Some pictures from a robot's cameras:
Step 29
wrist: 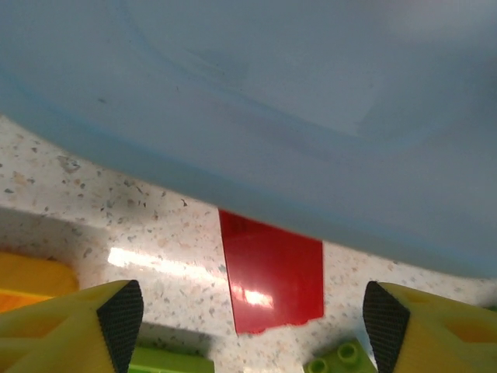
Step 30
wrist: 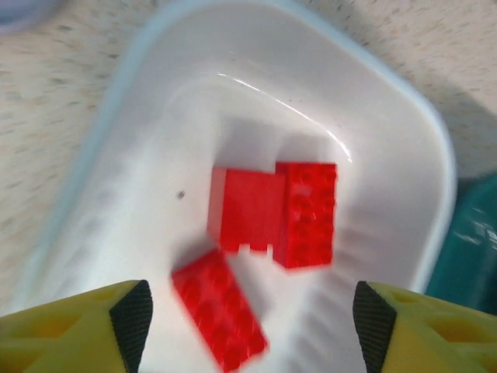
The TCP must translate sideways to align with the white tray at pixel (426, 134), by 8.7 cm to the right.
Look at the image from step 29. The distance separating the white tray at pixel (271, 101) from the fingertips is 6.6 cm.
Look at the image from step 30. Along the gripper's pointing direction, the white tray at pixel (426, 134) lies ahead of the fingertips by 8.0 cm.
